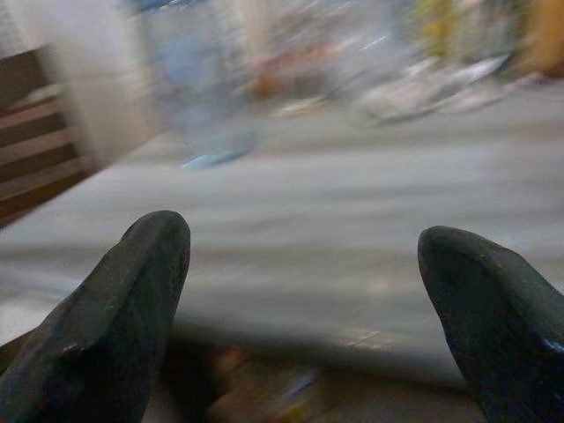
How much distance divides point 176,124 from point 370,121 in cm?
20.6

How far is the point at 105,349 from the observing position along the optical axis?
5.7 centimetres

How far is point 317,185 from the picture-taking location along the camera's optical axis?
28.3 cm

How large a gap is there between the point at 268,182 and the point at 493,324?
0.242 m

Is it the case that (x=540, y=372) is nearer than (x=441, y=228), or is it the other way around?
(x=540, y=372)

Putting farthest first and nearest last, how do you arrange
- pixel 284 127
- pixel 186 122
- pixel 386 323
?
pixel 284 127, pixel 186 122, pixel 386 323

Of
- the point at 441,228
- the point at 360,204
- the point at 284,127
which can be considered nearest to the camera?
the point at 441,228

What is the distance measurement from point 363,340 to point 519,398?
0.317ft

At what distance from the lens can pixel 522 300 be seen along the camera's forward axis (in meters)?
0.063

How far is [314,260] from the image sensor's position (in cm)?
20.6

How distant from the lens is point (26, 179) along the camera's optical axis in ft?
2.789

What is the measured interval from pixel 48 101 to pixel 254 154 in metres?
0.781

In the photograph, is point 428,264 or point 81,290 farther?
point 428,264

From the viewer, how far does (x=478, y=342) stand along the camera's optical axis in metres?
0.075

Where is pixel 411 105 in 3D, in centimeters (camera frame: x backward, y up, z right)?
(-38.5, 11.5, 13.5)

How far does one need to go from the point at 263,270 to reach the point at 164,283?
0.129 m

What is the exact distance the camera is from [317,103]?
1.580 feet

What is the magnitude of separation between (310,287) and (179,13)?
24.7 cm

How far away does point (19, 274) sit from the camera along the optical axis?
245 millimetres

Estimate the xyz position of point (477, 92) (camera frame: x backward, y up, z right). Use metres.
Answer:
(-0.396, 0.132, 0.213)

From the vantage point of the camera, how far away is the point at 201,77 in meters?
0.319

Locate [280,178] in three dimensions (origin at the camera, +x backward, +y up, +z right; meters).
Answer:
(-0.305, 0.028, -0.004)

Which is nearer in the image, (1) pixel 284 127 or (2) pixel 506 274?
(2) pixel 506 274
